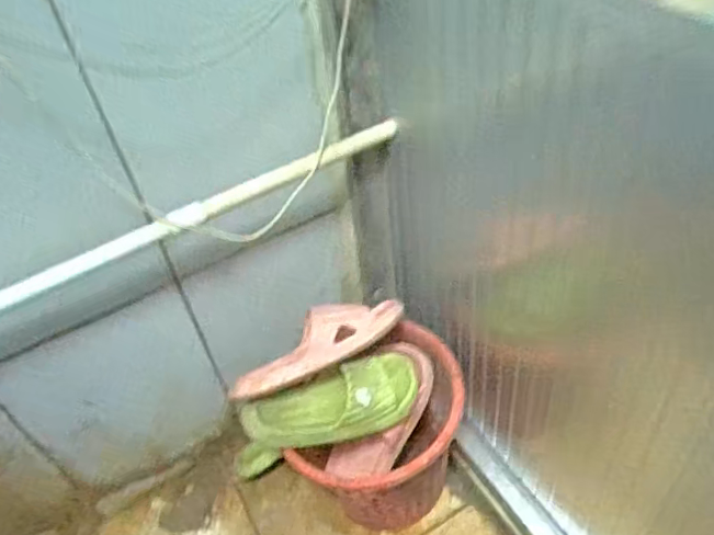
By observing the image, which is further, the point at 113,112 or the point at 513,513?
the point at 513,513

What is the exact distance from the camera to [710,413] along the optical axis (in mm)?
846

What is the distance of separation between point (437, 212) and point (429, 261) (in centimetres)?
9.2

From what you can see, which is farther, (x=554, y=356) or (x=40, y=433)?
(x=554, y=356)

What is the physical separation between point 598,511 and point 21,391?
2.872 ft

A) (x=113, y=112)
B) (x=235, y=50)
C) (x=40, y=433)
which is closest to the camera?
(x=113, y=112)

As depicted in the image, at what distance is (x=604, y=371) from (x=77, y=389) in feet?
2.50

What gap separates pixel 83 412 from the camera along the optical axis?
2.846 feet

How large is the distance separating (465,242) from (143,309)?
17.86 inches

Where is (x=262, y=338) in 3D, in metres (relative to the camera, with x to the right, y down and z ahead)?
(-0.145, 0.108, 0.952)

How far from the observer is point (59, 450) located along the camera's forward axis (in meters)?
0.87

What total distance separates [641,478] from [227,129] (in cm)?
80.2

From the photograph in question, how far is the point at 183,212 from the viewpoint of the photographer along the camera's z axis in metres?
0.67

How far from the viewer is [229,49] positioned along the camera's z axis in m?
0.75

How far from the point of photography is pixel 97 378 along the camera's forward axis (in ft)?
2.79

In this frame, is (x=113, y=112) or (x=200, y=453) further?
(x=200, y=453)

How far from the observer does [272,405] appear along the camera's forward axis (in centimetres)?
77.7

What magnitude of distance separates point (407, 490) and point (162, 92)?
0.60 metres

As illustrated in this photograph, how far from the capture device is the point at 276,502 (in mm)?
954

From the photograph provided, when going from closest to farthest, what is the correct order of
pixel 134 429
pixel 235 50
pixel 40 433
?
pixel 235 50, pixel 40 433, pixel 134 429

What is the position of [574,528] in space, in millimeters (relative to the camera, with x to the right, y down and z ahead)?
(278, 334, 786)

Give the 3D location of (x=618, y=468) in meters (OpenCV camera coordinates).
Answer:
(0.412, 0.318, 0.969)

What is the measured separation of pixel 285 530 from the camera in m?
0.92
